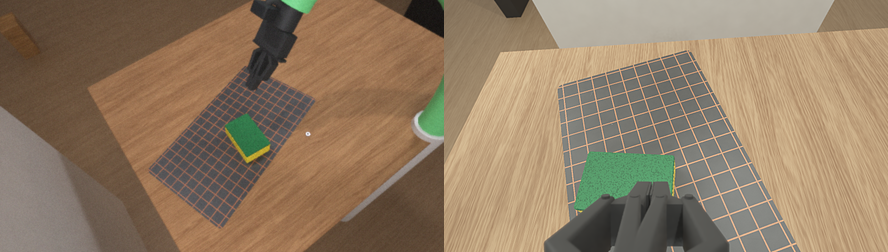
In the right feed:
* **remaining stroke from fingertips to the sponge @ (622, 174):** 122 mm
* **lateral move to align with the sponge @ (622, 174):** left: 45 mm
